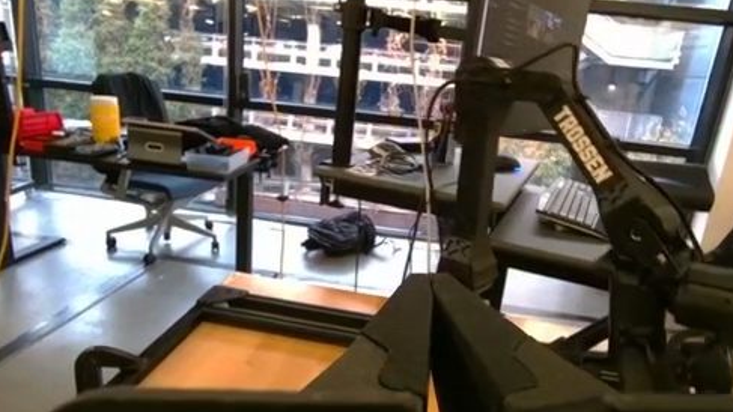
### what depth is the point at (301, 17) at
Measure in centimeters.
approx. 331.7 centimeters

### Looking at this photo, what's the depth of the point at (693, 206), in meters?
approx. 2.571 meters

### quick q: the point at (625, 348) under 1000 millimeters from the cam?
yep

